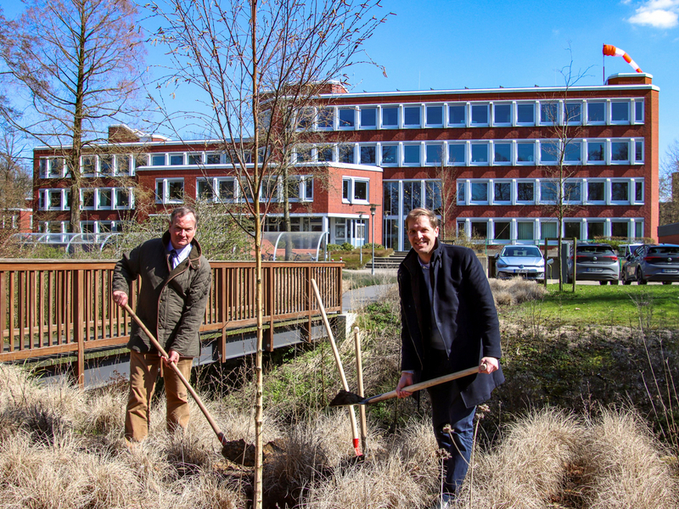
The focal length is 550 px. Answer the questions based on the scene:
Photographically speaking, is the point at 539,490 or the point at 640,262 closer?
the point at 539,490

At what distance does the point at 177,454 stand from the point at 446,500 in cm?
189

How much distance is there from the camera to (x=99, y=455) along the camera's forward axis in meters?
3.76

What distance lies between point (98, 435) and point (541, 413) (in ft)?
12.7

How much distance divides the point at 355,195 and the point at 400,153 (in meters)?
6.73

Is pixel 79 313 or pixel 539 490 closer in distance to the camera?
pixel 539 490

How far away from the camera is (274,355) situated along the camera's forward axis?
10.2 metres

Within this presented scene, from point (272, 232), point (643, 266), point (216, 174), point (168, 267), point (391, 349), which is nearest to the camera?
point (168, 267)

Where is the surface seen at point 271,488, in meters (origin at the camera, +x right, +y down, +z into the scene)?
(-0.47, 1.60, 3.77)

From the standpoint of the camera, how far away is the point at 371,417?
605cm

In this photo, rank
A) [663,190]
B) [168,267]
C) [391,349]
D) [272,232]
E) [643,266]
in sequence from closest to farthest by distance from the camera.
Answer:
1. [168,267]
2. [391,349]
3. [643,266]
4. [272,232]
5. [663,190]

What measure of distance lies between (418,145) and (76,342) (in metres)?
40.5

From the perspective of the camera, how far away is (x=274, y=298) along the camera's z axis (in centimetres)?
890

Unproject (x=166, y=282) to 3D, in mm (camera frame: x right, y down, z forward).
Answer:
(-1196, 191, 3812)

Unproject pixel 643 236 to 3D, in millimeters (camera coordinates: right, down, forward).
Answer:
(23067, -1385, 41548)

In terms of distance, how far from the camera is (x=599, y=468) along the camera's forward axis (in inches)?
152

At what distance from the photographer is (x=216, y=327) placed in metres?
7.59

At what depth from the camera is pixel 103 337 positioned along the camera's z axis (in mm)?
6126

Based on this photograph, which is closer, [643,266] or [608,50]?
[643,266]

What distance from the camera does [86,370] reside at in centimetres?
598

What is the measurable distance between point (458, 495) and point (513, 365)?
165 inches

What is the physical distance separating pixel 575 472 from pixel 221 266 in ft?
17.1

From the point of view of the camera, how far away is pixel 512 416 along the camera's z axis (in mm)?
5749
